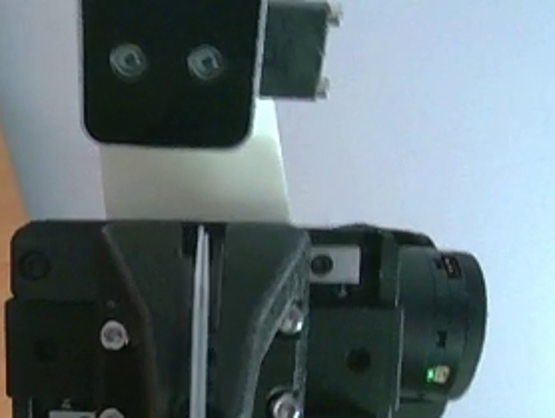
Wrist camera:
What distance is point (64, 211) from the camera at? 33.7 inches from the camera.
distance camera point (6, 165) It's about 30.9 inches away.
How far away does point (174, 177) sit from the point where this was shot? Around 7.8 inches.
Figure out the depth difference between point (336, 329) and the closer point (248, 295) Estimated 2.0 inches.
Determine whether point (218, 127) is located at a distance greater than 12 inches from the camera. No.
